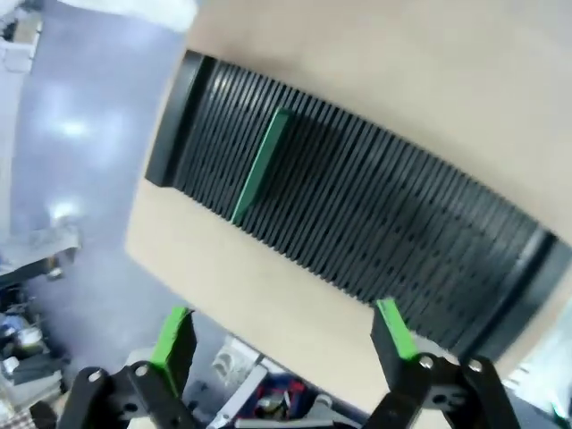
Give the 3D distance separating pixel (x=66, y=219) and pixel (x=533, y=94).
Roughly 268.0 centimetres.
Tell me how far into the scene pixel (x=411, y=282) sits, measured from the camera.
32.3 centimetres or so.
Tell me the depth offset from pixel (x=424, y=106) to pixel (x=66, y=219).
Pixel (x=66, y=219) sits 179.3 centimetres further back.
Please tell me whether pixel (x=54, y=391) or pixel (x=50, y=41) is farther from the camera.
That would be pixel (x=54, y=391).
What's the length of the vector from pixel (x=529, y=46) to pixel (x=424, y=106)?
It comes to 15.2 centimetres.
